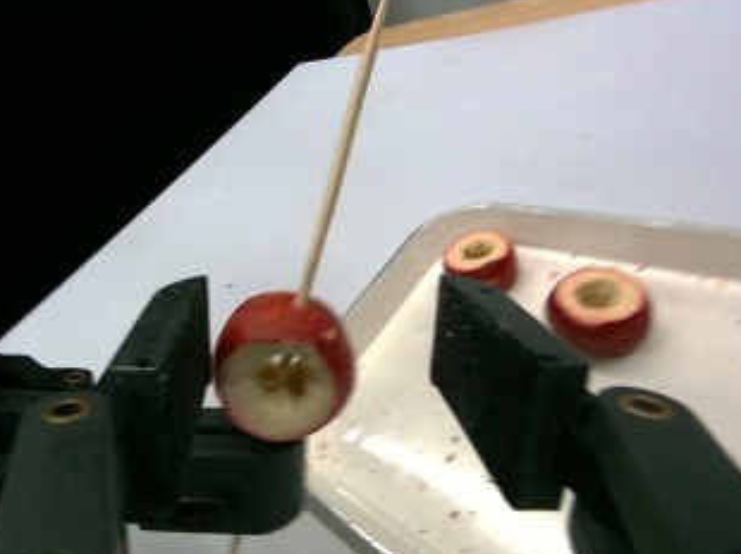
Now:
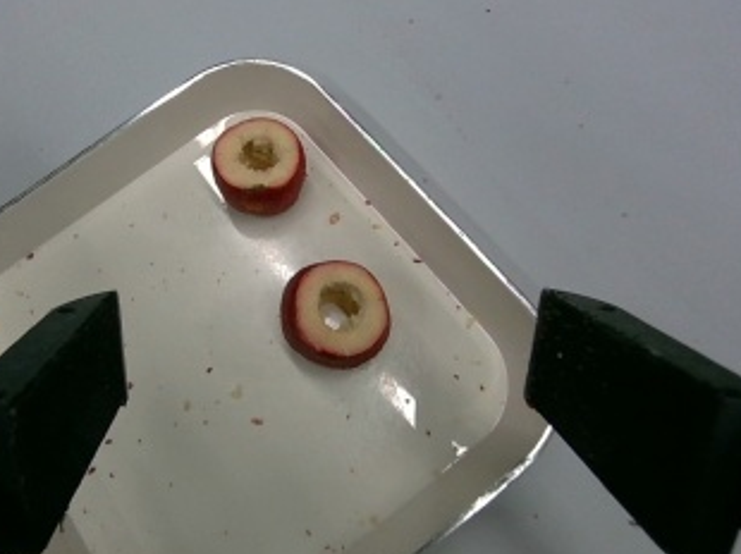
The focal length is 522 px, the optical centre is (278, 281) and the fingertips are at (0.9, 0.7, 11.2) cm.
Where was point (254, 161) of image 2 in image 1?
[474, 255]
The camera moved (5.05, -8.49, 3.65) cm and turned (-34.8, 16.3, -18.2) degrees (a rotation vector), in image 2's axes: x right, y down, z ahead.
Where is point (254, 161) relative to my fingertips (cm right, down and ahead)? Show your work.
Same point in image 1: (474, 255)
Lens distortion: small
Corrected for the turn = (474, 255) rotated by (34.8, -16.3, 18.2) degrees = (392, -45)
Shift in y = -45 - 161 = -206 px
Pixels from centre = -45 - 281 = -326 px
Depth = (focal length * move down - pixels from centre * move ahead) / shift = (522 * (-8.49) - (-326) * 3.65) / (-206) = (-4431.78 - (-1189.9)) / (-206) = -3241.88 / (-206) = 15.7 cm
Right of the camera = (x - centre x) * depth / focal length = (254 - 278) * 15.7 / 522 = -0.7 cm
Down from the camera = (y - centre y) * depth / focal length = (161 - 281) * 15.7 / 522 = -3.6 cm
From the fingertips = (right, down, depth) - fingertips = (-0.7, -3.6, 15.7) - (0.9, 0.7, 11.2) = (-1.6, -4.3, 4.5) cm
If I closed now, would that point be between the fingertips? no
